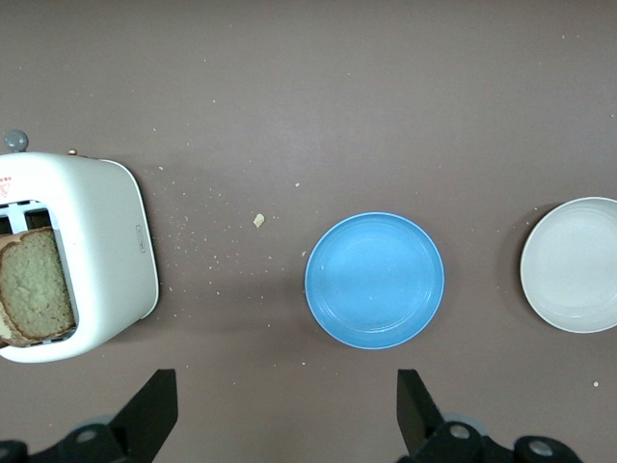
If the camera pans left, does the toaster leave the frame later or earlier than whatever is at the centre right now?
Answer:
later
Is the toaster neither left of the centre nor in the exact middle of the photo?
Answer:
no
